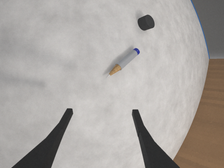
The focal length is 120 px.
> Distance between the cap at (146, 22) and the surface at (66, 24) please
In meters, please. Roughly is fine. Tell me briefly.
distance from the cap at (146, 22) to the surface at (66, 24) is roughly 0.20 meters
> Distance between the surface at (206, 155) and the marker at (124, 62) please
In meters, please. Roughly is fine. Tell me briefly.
distance from the surface at (206, 155) to the marker at (124, 62) is roughly 0.67 meters
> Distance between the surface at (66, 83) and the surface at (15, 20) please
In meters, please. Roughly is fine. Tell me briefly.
distance from the surface at (66, 83) to the surface at (15, 20) is roughly 0.16 meters
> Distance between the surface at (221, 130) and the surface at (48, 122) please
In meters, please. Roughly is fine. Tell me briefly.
distance from the surface at (221, 130) to the surface at (48, 122) is roughly 0.82 meters
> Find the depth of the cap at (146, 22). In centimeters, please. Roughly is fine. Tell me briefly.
In camera coordinates, the cap at (146, 22) has a depth of 27 centimeters.
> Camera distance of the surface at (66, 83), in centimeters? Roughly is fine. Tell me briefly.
The distance between the lens and the surface at (66, 83) is 20 centimeters.
